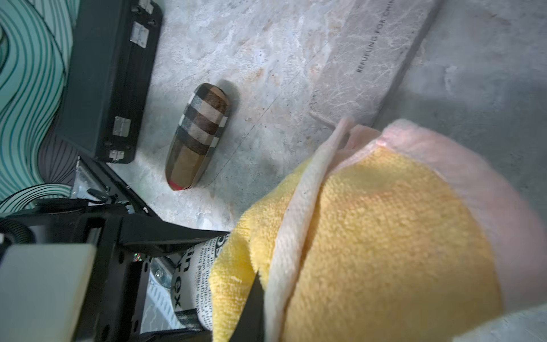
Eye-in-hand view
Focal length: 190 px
Measure the width of the plaid case near column 200, row 128 from the image. No need to be exact.

6 cm

Sanity check: how long is the plaid case near column 200, row 128 really? No need to be exact.

16 cm

